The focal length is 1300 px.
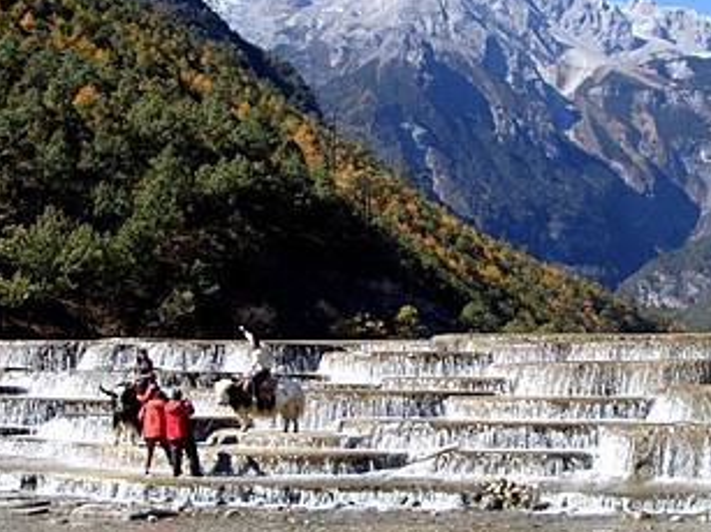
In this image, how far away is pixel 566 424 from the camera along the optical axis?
30933 mm

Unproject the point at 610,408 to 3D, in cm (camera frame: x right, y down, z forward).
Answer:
(664, 372, 3358)

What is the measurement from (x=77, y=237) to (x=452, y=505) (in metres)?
44.1

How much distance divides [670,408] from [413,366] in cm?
1223

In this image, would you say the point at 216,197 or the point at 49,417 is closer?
the point at 49,417

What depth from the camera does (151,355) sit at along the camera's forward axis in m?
49.8

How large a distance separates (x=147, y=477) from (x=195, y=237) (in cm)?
5074

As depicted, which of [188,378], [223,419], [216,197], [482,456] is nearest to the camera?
[482,456]

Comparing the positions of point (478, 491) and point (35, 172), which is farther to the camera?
point (35, 172)

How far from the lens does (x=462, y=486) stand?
26.9 meters

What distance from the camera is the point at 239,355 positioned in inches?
1911

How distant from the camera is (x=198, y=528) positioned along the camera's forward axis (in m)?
23.5

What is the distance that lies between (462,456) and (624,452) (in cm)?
363

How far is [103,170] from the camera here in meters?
79.3

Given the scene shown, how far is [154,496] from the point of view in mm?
27726

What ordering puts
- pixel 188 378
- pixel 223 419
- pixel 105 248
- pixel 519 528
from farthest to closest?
pixel 105 248 > pixel 188 378 > pixel 223 419 > pixel 519 528

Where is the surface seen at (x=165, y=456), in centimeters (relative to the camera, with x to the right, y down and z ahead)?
(-440, 445, 3092)

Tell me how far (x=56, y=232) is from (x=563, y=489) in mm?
45534

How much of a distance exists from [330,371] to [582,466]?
670 inches

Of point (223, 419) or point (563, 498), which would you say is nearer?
point (563, 498)

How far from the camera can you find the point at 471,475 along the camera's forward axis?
1146 inches

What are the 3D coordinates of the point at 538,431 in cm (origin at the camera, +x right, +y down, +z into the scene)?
(435, 394, 3079)

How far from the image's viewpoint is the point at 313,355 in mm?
46184
